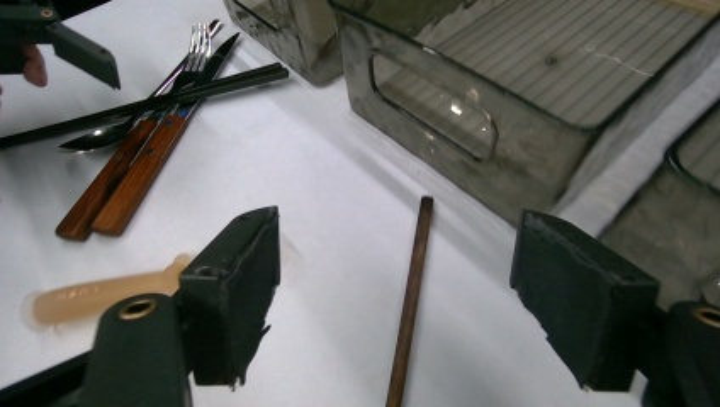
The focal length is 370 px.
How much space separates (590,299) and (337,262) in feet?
0.450

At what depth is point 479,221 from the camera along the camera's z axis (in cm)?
19.7

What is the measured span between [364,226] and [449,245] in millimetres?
47

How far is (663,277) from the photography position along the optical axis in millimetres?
140

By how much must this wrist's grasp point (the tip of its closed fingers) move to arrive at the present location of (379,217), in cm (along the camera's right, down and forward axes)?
(0.2, 0.2, 9.4)

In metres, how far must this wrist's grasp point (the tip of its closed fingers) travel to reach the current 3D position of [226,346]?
0.059

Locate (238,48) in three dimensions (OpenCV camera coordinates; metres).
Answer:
(-0.106, -0.136, 0.322)

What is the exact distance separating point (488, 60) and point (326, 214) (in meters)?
0.168

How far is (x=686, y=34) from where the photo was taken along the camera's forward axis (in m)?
0.257

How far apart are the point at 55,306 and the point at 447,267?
19.8cm

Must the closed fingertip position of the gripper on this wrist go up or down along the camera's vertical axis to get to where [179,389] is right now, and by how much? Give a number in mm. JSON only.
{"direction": "down", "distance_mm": 18}

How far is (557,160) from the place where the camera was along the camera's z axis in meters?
0.145

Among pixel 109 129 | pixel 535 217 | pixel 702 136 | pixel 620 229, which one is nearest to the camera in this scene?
pixel 535 217

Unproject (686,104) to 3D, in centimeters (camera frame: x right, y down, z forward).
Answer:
(19.6, -6.0, 22.0)

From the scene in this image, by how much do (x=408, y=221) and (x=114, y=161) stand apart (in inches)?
7.81

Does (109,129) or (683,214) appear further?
(109,129)

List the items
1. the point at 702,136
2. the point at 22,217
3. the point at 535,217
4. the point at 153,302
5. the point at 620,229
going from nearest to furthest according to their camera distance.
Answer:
the point at 153,302 → the point at 535,217 → the point at 620,229 → the point at 702,136 → the point at 22,217

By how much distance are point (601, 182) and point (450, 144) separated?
0.289ft

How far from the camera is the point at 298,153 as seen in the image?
0.242m

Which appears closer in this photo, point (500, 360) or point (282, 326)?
point (500, 360)

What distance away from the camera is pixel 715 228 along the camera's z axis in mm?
112

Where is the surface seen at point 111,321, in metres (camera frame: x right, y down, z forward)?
(-0.041, 0.019, 0.060)

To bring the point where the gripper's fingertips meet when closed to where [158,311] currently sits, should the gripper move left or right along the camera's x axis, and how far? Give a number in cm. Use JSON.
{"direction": "left", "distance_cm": 4.3}

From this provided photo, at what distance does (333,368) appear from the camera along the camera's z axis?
16.6cm

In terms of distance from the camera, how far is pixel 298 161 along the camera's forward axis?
0.782ft

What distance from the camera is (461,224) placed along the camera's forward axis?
19.7 cm

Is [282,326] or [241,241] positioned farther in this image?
[282,326]
